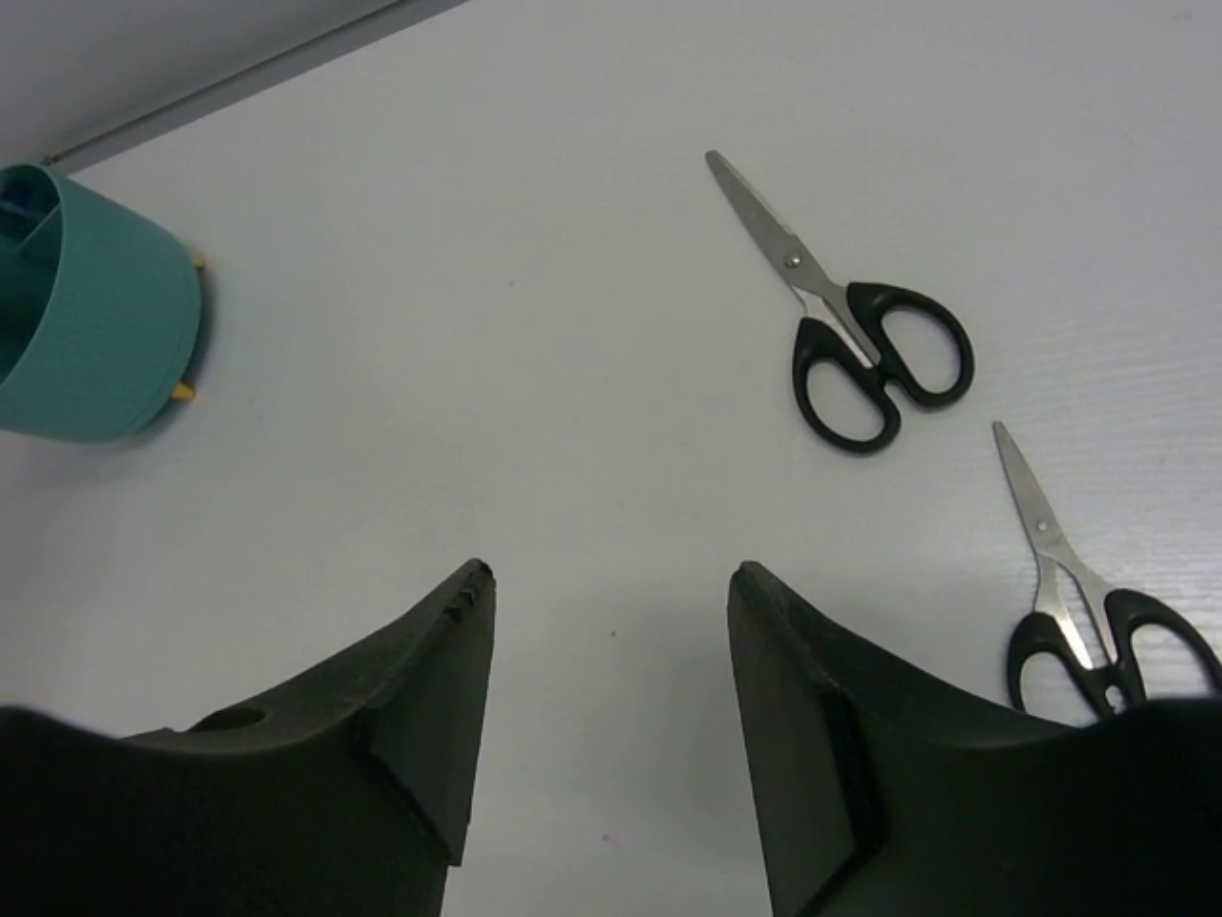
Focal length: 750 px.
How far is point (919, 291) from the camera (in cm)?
28.5
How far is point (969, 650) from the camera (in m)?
0.254
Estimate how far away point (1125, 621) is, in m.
0.233
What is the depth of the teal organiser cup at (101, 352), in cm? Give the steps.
Actual size: about 13.8 cm
Opposite edges: (101, 195), (101, 440)
Size in the image = 440 - 195 = 245 px
Distance = focal length * actual size / size in the image = 750 * 13.8 / 245 = 42.2 cm
